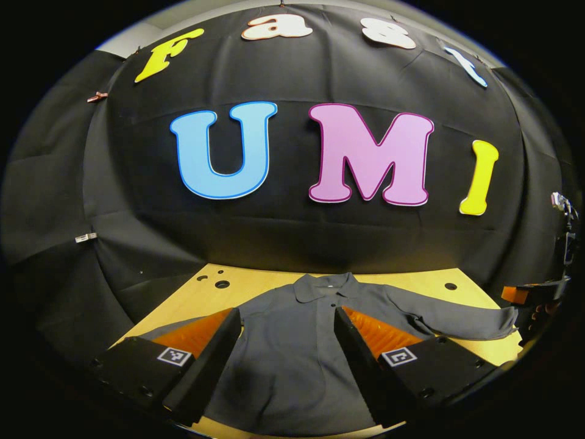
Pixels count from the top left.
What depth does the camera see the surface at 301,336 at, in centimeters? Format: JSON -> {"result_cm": 38.6}
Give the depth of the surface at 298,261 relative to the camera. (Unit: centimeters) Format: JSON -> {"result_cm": 65.6}
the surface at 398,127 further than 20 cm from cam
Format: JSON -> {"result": true}
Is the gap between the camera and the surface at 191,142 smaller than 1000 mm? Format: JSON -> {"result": true}
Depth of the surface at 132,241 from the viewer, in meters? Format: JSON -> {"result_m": 0.606}
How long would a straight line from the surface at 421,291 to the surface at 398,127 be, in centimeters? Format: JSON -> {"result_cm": 57.3}
